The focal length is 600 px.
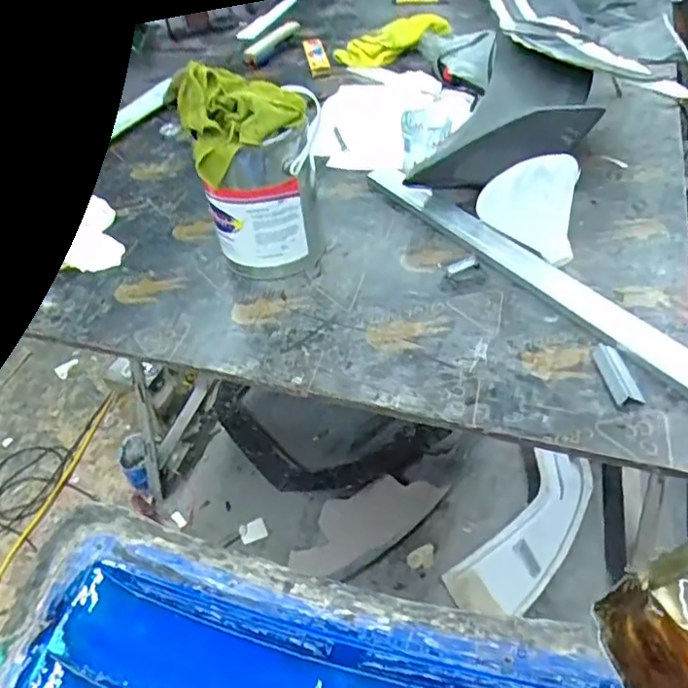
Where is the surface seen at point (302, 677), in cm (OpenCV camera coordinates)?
(-4.0, 32.5, 58.5)

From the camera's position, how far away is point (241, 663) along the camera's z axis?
0.596m

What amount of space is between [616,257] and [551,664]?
0.558m

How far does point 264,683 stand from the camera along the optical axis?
58.5 centimetres

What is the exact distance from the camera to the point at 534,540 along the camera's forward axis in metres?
1.437

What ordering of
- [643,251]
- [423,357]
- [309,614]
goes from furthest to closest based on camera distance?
[643,251], [423,357], [309,614]

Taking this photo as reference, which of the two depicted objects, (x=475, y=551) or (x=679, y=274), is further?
(x=475, y=551)

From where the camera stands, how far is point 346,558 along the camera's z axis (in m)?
1.536

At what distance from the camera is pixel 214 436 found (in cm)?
177.3

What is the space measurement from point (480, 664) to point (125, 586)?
0.370m

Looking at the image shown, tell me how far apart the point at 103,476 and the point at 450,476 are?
0.989 m

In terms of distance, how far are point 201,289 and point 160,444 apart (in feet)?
3.041

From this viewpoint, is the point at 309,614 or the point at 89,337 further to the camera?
the point at 89,337

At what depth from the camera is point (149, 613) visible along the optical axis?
623mm

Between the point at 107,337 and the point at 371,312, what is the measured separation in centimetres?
37.9

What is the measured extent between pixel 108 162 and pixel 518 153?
0.854 meters

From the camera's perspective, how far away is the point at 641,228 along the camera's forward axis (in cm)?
89.4

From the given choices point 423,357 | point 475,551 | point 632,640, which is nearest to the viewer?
point 632,640

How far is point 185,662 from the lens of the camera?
1.940 ft

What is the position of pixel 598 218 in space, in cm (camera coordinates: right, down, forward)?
(38.5, -19.1, 91.1)

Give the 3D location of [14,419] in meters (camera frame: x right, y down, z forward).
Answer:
(-1.065, 0.243, 1.942)

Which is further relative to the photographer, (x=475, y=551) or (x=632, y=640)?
(x=475, y=551)

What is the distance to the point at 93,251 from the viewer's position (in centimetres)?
100.8
